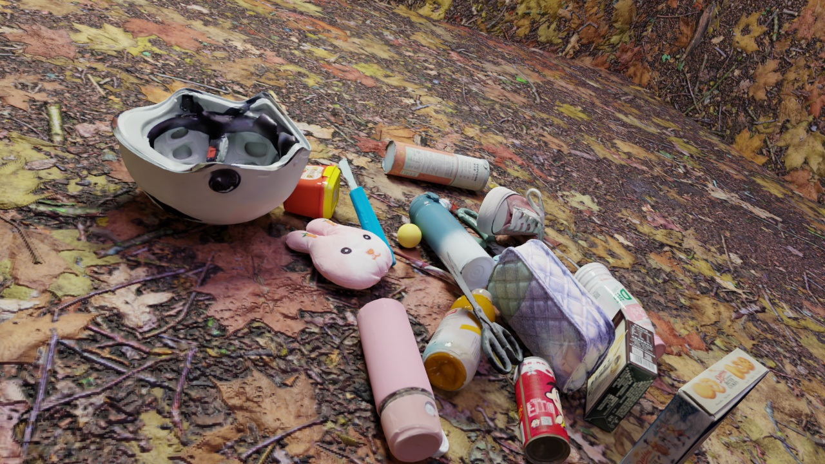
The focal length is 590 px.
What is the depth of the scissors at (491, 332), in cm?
75.7
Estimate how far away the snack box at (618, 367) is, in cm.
80.3
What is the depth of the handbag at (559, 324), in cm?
82.0
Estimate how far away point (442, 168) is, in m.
1.181
